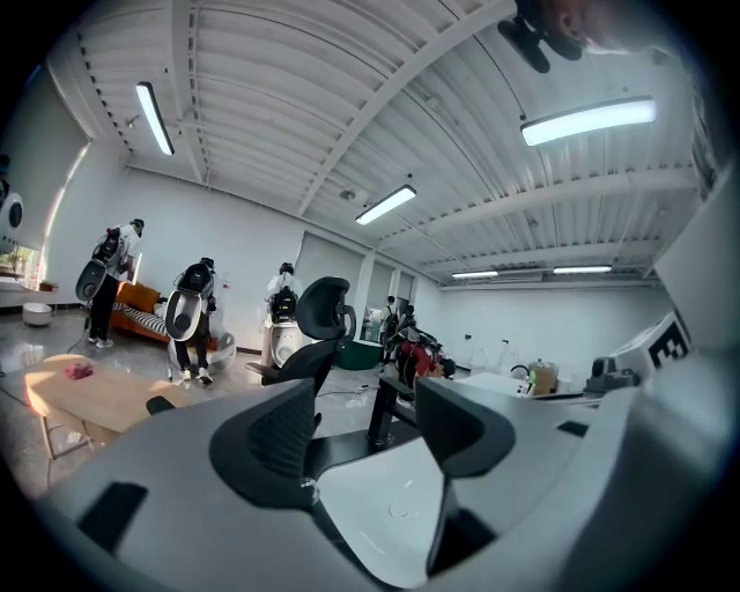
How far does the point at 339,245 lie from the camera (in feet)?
12.418

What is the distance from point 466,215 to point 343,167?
1.858 metres

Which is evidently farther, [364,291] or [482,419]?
[364,291]

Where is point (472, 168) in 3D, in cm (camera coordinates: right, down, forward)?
(115.7, -143.8, 154.4)

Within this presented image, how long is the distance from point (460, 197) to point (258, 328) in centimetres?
384.3

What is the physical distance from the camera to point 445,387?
2.82 inches

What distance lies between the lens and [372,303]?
423.7 cm

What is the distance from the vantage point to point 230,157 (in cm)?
176.7

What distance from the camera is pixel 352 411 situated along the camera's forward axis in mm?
1796

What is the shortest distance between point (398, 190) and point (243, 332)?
10.624 ft

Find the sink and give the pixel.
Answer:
[382,509]

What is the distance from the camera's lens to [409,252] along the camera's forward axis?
411.3cm

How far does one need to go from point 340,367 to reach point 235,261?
2.738 meters

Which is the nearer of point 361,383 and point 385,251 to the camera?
point 361,383

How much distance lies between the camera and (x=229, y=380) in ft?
5.386

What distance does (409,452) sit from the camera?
38.2 cm

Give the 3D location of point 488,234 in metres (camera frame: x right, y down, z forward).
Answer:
(2.122, -1.096, 2.676)

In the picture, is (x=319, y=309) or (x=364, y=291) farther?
(x=364, y=291)
